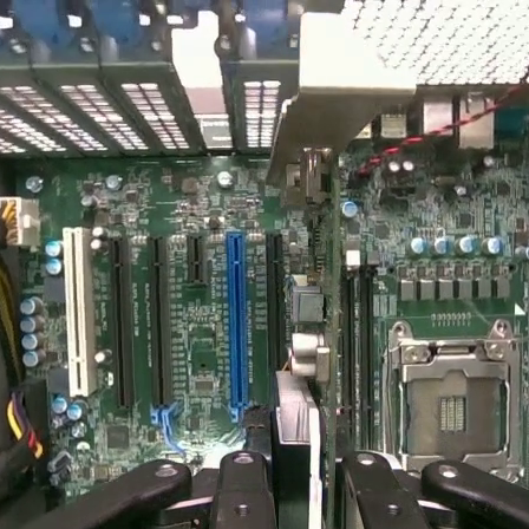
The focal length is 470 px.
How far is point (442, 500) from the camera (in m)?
0.098
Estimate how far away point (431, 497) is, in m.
0.100
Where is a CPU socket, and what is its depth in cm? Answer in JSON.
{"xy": [451, 390], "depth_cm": 25.1}
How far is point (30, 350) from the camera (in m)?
0.242
